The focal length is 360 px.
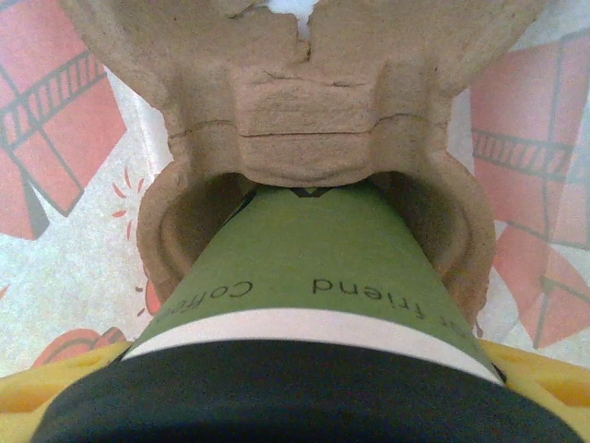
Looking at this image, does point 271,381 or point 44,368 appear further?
point 44,368

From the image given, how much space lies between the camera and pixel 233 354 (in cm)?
5.4

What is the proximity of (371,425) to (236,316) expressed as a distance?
0.027 m

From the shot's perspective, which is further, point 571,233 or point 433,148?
point 571,233

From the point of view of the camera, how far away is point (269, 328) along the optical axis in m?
0.058

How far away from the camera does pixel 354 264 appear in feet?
0.240

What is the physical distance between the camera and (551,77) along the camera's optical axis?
11.5cm

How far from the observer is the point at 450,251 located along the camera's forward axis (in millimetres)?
109

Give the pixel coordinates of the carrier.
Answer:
(303,112)

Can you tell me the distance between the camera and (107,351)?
0.083 metres

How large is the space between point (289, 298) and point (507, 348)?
5.5cm

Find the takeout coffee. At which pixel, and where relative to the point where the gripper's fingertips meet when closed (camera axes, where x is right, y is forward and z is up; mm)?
(313, 268), offset (3, -22, 26)

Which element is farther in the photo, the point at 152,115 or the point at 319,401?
the point at 152,115

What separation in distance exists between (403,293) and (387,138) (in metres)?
0.045

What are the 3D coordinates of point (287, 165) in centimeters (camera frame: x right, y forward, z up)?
(-0.1, 10.1, 1.6)

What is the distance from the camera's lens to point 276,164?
0.101m

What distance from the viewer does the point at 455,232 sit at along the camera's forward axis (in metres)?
0.104

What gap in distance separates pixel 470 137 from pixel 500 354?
7.9 centimetres

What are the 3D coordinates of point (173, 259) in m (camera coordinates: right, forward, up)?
(-0.038, 0.117, -0.012)
